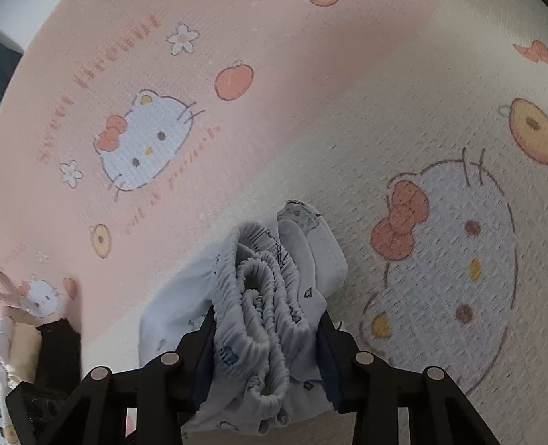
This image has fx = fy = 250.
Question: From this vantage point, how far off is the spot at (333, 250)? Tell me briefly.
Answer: Maybe 12.8 centimetres.

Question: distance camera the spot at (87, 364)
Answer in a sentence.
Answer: The spot at (87, 364) sits about 34.3 centimetres away.

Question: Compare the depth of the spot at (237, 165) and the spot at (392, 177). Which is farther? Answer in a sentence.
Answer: The farther one is the spot at (237, 165).

